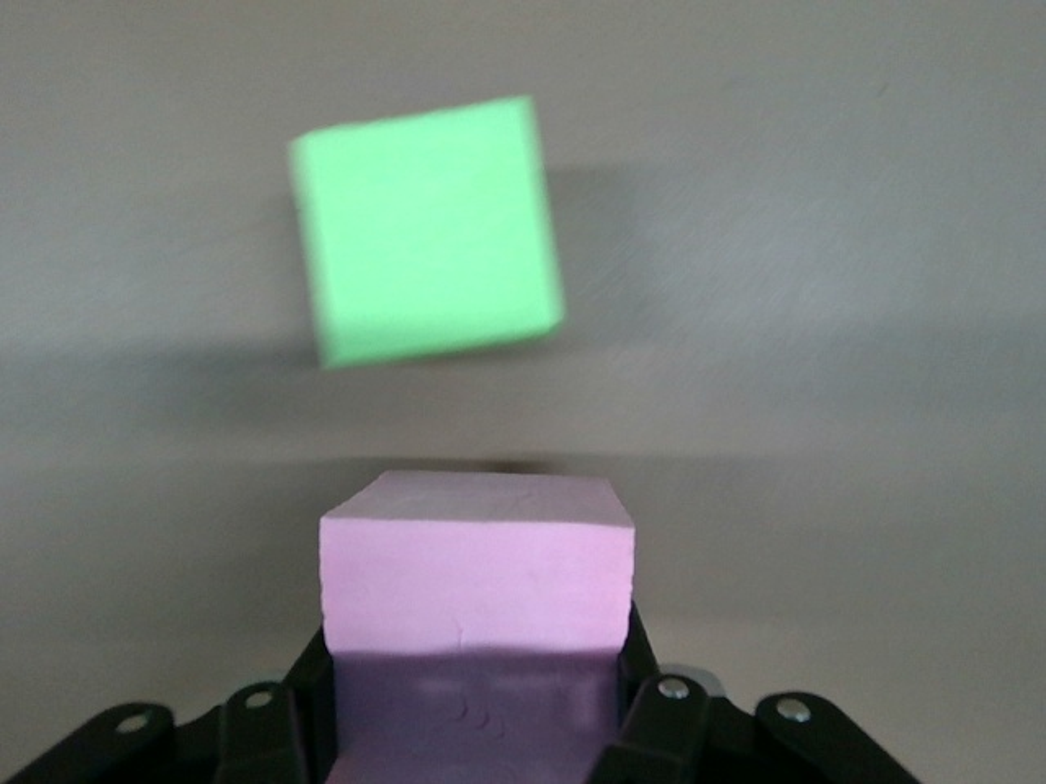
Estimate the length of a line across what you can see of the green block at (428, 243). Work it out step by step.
Physical size ≈ 6.1 cm
Edge pixels: (409, 117), (445, 351)
Size in the image = √((445 − 409)² + (351 − 117)²) = 237 px
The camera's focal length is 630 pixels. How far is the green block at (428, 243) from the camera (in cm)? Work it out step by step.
Depth = focal length × physical size ÷ size in the image = 630 × 6.1 ÷ 237 = 16.2 cm
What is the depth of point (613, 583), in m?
0.127
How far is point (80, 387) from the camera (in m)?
0.223
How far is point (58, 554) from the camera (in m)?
0.229
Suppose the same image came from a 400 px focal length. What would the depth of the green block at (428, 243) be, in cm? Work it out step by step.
Depth = focal length × physical size ÷ size in the image = 400 × 6.1 ÷ 237 = 10.3 cm
